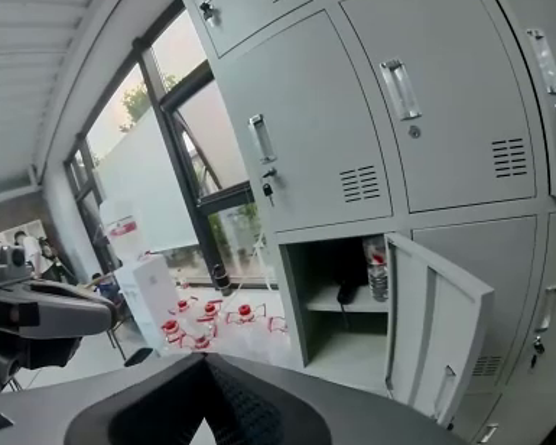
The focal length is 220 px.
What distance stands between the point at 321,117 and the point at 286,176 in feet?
0.478

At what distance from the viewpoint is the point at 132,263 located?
1202 millimetres

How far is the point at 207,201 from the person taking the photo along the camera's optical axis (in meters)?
1.549

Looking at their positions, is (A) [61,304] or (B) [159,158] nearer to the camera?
(A) [61,304]

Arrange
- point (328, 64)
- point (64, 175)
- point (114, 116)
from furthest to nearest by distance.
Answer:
point (64, 175)
point (114, 116)
point (328, 64)

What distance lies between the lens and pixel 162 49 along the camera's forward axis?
137.8cm

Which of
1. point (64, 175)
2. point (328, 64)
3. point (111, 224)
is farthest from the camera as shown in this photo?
point (64, 175)

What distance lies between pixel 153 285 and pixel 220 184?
88.3cm

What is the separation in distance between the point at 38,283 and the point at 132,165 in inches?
87.12

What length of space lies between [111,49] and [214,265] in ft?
6.847

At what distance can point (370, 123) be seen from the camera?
0.410 meters

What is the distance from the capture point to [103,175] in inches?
84.32

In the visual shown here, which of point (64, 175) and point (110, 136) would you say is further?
point (64, 175)

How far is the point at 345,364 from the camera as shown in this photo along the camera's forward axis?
24.97 inches

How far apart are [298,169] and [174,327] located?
112.2 centimetres

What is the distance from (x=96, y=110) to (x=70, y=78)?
0.581 meters

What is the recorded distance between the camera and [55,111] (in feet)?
5.163

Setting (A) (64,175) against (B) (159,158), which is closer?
(B) (159,158)

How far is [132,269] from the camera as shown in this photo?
1.148 meters

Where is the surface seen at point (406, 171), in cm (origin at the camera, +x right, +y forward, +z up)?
(24.6, 41.0, 9.8)

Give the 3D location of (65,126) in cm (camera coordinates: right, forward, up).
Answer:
(-257.1, 183.2, 134.1)

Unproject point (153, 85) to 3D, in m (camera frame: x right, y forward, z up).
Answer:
(-0.903, 1.396, 1.114)

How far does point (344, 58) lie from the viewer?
1.270 ft
